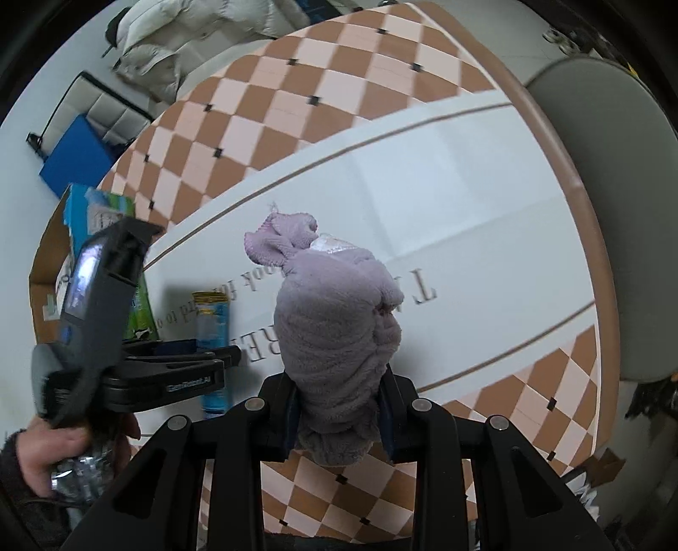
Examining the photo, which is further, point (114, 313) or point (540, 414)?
point (540, 414)

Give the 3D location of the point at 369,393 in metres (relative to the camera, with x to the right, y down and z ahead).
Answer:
(0.012, 0.039, 0.091)

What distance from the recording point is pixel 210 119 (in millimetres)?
242

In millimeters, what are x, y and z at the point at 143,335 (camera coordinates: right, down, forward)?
(-227, 55, 240)

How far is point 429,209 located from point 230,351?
0.704 feet

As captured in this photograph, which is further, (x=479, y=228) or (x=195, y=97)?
(x=195, y=97)

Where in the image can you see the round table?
(568, 178)

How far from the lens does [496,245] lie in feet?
0.632

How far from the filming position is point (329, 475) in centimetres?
22.9

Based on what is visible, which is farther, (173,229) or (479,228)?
(173,229)

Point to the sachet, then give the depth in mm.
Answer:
(213, 339), 229 mm

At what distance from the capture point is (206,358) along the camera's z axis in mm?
155

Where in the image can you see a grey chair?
(614,211)

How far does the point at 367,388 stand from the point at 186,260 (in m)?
0.250

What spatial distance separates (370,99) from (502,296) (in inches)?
8.78

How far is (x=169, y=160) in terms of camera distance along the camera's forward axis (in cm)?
25.5

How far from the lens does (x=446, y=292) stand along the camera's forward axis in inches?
8.01

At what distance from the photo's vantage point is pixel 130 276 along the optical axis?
0.349 feet

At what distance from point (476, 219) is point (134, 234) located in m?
0.247

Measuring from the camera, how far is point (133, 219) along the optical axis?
10.6cm

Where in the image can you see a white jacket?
(178,38)

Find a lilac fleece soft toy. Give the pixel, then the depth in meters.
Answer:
(334,321), 0.079 meters
